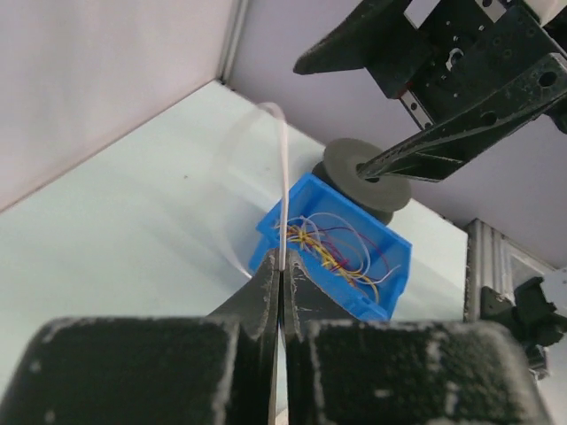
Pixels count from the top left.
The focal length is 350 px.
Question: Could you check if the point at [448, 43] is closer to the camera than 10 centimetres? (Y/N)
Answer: N

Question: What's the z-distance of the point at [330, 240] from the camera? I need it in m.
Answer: Estimated at 0.598 metres.

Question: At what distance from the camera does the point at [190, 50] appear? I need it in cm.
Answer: Its depth is about 68.2 centimetres.

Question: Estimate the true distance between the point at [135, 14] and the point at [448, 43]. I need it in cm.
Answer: It comes to 45.1 centimetres.

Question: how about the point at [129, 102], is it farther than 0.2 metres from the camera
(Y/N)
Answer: Y

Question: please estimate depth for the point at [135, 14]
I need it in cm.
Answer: I'd estimate 49.7 centimetres.

